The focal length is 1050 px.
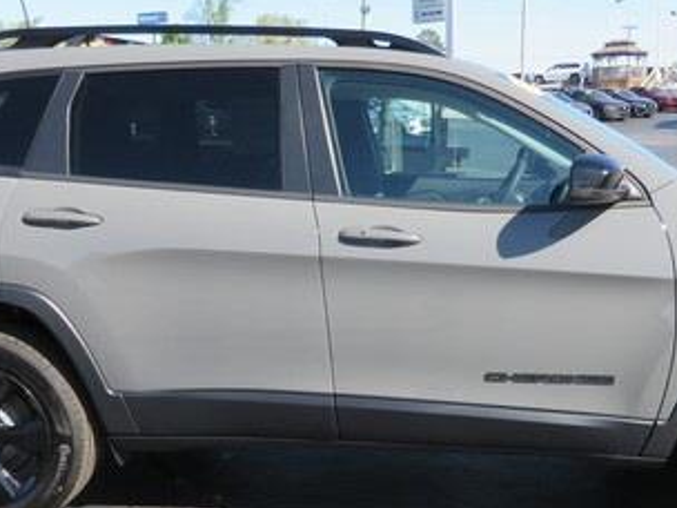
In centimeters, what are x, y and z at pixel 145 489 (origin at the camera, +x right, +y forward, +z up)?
(-82, 445, -100)

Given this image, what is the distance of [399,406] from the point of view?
11.9 feet

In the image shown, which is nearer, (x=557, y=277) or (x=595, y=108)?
(x=557, y=277)

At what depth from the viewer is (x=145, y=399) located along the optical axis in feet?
12.5

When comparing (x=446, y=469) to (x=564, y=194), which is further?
(x=446, y=469)

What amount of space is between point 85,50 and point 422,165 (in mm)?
1313

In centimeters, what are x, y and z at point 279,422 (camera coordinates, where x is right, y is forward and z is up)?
(-21, 372, -60)

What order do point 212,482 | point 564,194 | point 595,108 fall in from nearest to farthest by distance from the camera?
point 564,194 → point 212,482 → point 595,108

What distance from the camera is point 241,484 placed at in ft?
14.7

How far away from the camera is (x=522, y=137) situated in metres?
3.64

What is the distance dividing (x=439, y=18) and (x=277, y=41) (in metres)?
37.9

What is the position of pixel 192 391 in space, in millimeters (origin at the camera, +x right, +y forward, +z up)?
(-520, 3757, -491)

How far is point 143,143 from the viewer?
3804 millimetres

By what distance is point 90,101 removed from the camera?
12.7 feet

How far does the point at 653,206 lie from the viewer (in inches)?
136

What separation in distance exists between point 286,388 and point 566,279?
1.05 metres

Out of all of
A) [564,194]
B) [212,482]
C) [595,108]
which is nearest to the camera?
[564,194]

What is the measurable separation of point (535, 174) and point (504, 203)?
0.51 ft

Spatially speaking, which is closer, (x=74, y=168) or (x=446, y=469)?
(x=74, y=168)

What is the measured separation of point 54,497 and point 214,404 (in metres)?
0.74

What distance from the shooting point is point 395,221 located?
3.53 meters

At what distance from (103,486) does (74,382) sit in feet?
2.51

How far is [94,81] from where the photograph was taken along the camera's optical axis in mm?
3904
